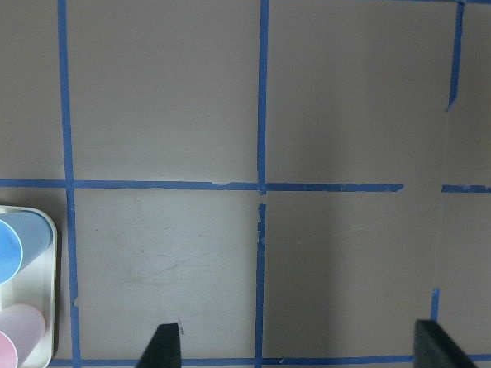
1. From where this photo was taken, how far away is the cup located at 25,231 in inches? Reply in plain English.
From the look of it, the cup located at 25,231 is 16.4 inches from the camera.
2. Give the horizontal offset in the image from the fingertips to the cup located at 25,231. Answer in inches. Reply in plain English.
For the fingers to line up with the cup located at 25,231, the hand should shift 10.9 inches to the left.
